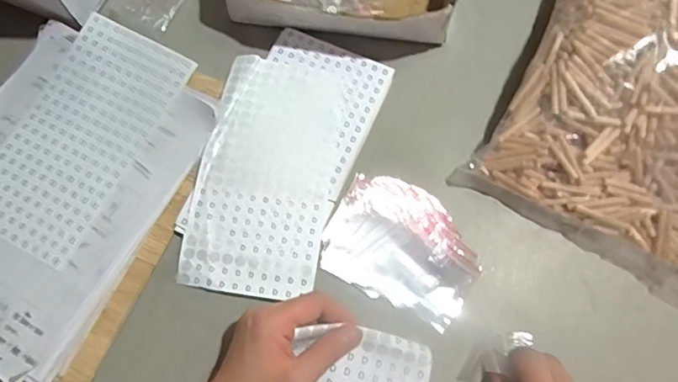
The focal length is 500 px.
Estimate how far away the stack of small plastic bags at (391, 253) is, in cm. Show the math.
Edge pixels: (334, 211), (473, 283)
Physical size ~ 14.2 cm
Size in the image = sqrt((473 - 334)**2 + (283 - 211)**2) = 157 px
Distance from the camera = focal length * physical size / size in the image = 500 * 14.2 / 157 = 45.2 cm
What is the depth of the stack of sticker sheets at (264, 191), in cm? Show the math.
Edge pixels: (324, 41), (227, 292)
Physical size ~ 25.6 cm
Size in the image = sqrt((324 - 227)**2 + (292 - 41)**2) = 269 px
Distance from the camera = focal length * physical size / size in the image = 500 * 25.6 / 269 = 47.6 cm
